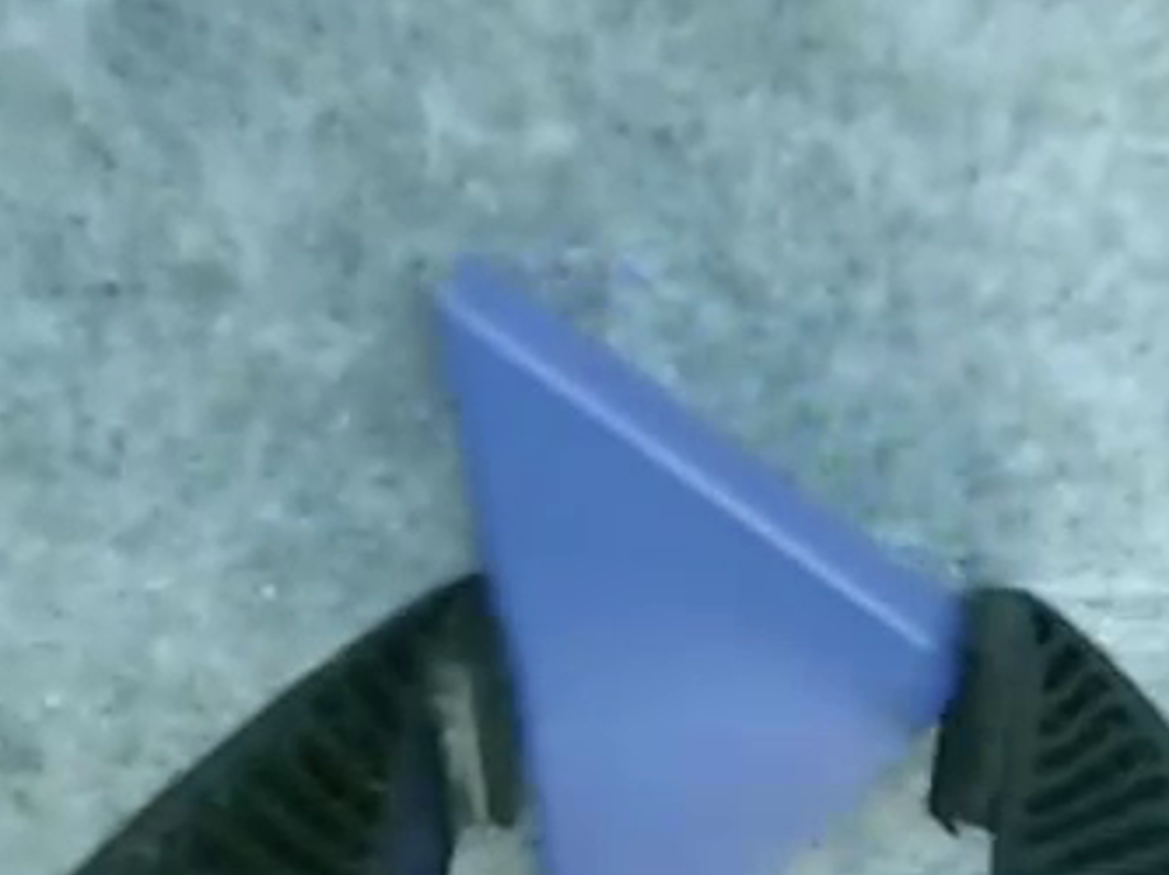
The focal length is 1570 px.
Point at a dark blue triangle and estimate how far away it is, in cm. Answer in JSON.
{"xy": [726, 659], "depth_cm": 10.8}
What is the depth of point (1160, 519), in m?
0.12
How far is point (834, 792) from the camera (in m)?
0.11
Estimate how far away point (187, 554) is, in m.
0.12
